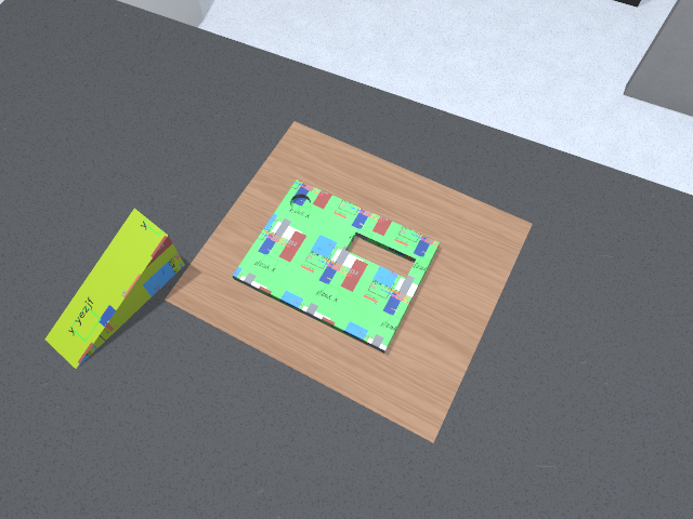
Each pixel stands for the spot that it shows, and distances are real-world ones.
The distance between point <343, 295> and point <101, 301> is 8 inches.
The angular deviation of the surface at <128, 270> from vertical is 66°.
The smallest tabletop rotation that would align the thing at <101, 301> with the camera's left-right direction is 51°.
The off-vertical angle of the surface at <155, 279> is 0°.
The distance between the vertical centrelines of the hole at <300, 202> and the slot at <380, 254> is 4 inches.
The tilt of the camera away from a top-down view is 26°.
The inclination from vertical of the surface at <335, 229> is 90°.
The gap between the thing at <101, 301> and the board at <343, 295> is 2 inches.
